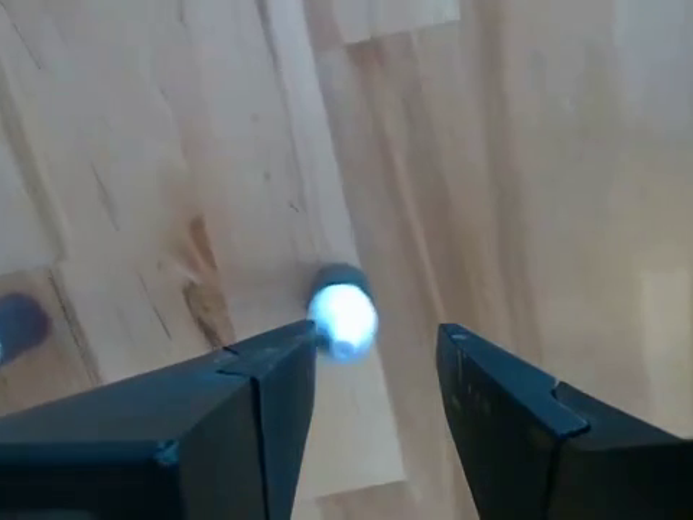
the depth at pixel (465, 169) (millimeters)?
147
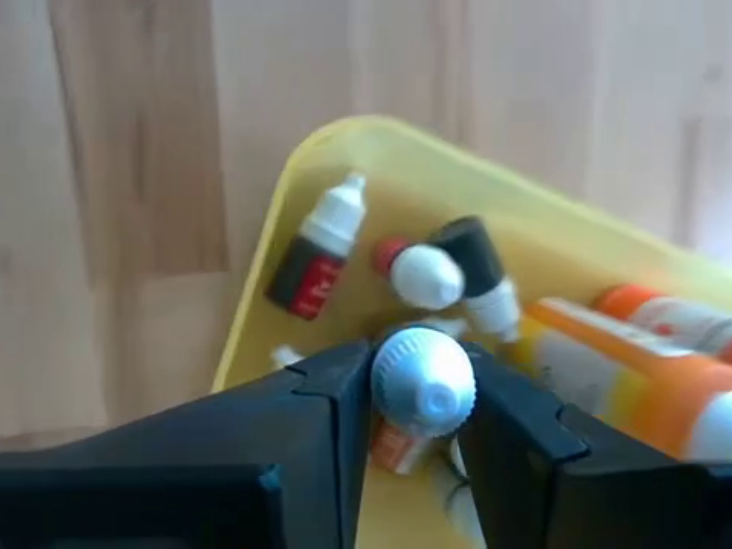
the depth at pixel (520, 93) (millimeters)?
181
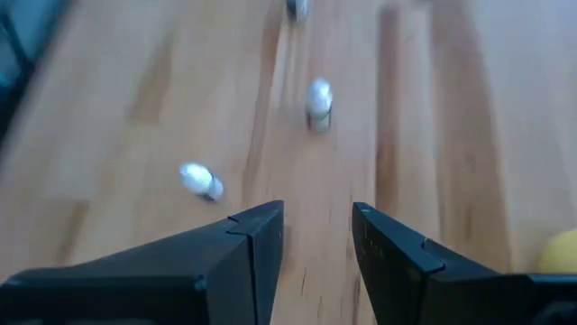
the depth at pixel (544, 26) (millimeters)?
252
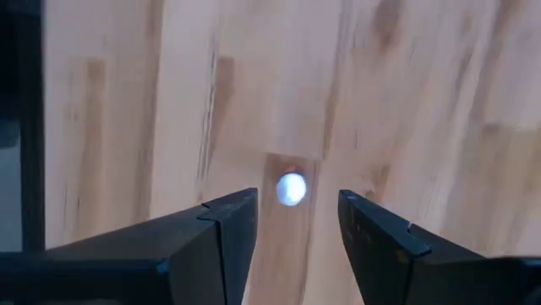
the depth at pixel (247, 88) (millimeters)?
197
